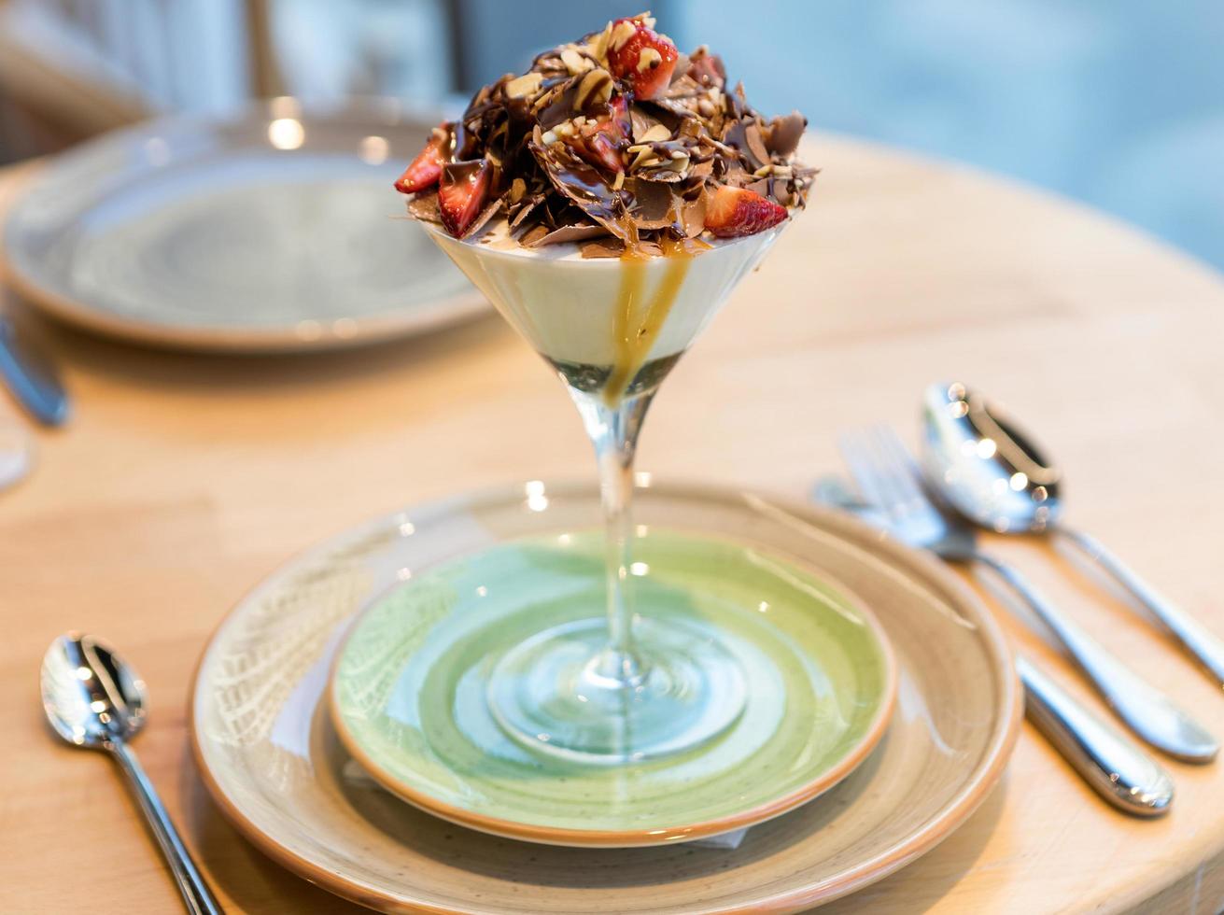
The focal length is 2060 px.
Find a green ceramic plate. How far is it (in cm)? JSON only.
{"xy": [639, 803], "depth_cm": 59.8}
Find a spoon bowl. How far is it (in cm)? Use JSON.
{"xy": [987, 462], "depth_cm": 76.6}
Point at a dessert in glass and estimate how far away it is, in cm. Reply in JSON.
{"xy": [610, 314], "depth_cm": 58.6}
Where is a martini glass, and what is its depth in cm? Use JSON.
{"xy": [613, 393], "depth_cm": 63.5}
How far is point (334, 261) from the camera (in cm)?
97.2
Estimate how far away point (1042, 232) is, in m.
0.999
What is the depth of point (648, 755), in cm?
62.2
